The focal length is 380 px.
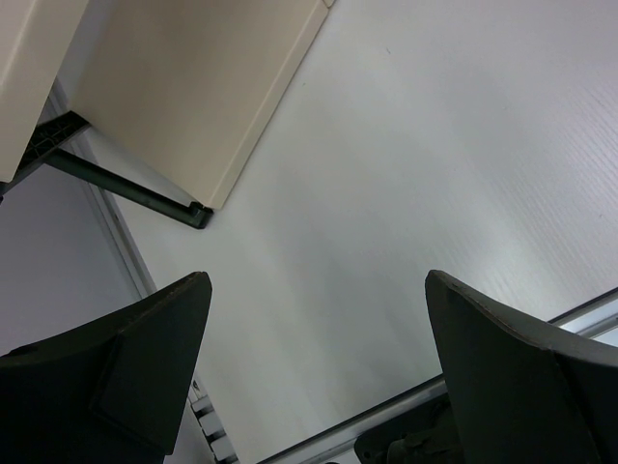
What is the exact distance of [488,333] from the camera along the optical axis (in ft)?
0.31

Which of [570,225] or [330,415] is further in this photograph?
[330,415]

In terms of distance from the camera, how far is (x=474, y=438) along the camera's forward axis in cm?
10.2

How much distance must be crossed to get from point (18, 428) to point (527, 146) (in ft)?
1.15

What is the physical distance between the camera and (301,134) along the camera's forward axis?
0.38 meters

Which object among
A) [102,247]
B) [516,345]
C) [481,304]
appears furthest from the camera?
[102,247]

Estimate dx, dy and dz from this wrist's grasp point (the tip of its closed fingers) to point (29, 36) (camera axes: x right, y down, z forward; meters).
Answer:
(-0.137, -0.113, 0.029)

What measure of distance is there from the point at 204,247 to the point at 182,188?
0.07 metres

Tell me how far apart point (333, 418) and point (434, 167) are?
253mm

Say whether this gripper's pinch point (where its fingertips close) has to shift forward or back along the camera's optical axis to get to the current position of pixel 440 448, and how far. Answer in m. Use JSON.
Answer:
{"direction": "forward", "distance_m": 0.065}

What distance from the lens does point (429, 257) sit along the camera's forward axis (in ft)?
1.09

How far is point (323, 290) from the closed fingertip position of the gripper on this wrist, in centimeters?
22.0

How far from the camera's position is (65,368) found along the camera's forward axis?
6.6 centimetres

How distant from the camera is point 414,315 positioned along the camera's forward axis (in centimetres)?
33.7

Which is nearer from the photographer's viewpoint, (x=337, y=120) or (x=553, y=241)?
(x=553, y=241)

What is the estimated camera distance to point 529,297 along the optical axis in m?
0.31

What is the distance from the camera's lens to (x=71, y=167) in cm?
33.9

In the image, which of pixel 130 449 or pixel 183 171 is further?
pixel 183 171

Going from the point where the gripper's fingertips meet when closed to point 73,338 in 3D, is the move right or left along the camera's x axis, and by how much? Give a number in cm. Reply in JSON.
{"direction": "left", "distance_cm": 5.4}

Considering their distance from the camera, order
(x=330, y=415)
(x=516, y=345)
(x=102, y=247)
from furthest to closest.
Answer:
1. (x=102, y=247)
2. (x=330, y=415)
3. (x=516, y=345)

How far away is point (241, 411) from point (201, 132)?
0.958ft

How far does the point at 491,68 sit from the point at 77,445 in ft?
1.20

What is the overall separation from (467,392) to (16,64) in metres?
0.24

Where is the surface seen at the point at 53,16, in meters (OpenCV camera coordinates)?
(-0.126, -0.104, 0.181)

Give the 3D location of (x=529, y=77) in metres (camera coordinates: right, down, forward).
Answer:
(0.179, -0.128, 0.309)

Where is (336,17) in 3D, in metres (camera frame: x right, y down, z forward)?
(0.022, -0.210, 0.366)

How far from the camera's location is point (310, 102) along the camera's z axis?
0.37 meters
